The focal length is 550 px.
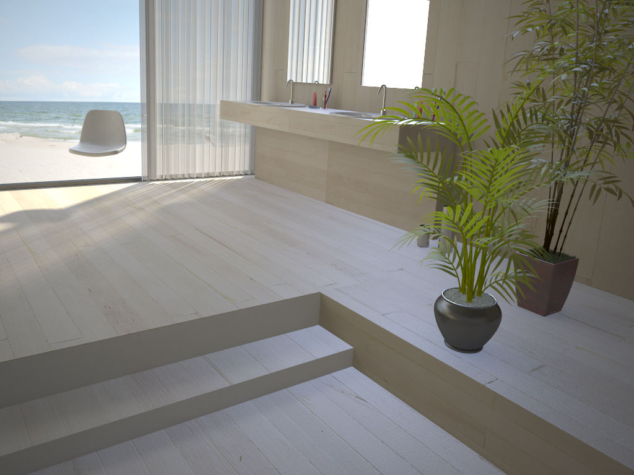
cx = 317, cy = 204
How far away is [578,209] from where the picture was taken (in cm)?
298

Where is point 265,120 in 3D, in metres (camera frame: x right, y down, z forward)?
(-0.42, -0.69, 4.53)

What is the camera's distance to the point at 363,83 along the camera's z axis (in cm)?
431

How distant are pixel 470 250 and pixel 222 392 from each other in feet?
3.58

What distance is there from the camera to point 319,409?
2164mm

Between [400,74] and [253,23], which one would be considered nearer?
[400,74]

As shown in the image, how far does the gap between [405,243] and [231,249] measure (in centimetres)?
114

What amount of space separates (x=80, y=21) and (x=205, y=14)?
10256 millimetres

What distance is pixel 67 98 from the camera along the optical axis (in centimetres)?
1382

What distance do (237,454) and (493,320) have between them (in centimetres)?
104

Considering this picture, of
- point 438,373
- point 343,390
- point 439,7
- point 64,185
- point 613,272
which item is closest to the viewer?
point 438,373

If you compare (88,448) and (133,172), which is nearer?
(88,448)

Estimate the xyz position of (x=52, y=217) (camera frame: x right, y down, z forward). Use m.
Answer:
(-1.79, 0.09, 3.71)

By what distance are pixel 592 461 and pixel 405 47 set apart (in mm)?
2978

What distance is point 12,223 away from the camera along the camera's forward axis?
352 cm

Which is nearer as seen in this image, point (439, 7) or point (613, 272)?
point (613, 272)

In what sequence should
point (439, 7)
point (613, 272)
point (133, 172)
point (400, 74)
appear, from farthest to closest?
1. point (133, 172)
2. point (400, 74)
3. point (439, 7)
4. point (613, 272)

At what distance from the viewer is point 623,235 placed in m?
2.80

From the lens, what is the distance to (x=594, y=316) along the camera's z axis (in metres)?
2.56

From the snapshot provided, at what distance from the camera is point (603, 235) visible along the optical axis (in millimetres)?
2882

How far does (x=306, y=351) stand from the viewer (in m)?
2.43

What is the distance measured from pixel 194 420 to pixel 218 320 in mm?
435

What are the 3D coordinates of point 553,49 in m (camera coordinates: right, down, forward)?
(0.97, -0.64, 2.24)
